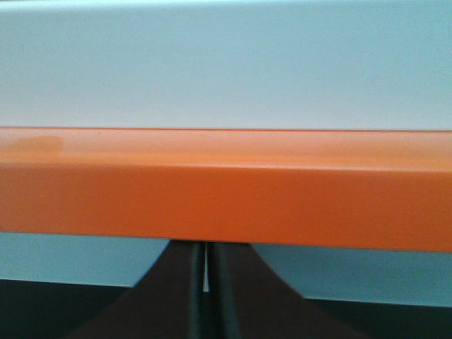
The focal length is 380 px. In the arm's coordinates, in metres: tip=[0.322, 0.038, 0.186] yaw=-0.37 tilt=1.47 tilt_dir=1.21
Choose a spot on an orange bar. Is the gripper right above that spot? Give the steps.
Orange bar: pixel (203, 191)
Spot straight below the gripper: (202, 235)
Gap right in the image ≈ 0.002 m
Gap up in the image ≈ -0.022 m, after correcting for the viewing angle (in raw pixels, the point is above the landing spot)
Image right, in the arm's axes = (cos(yaw), sin(yaw)) = (cos(-0.37), sin(-0.37)) = (0.932, -0.362)
Image up, in the arm's axes = (-sin(yaw), cos(yaw)) = (0.362, 0.932)
Move = gap right * image right + gap up * image up = 0.002 * (0.932, -0.362) + (-0.022) * (0.362, 0.932) = (-0.006, -0.021) m
New position = tip + move = (0.322, 0.038) + (-0.006, -0.021) = (0.316, 0.017) m
Distance to move = sqrt((-0.006)^2 + (-0.021)^2) = 0.022 m
Lined up (within 0.02 m)? 0.022 >= 0.02, so no
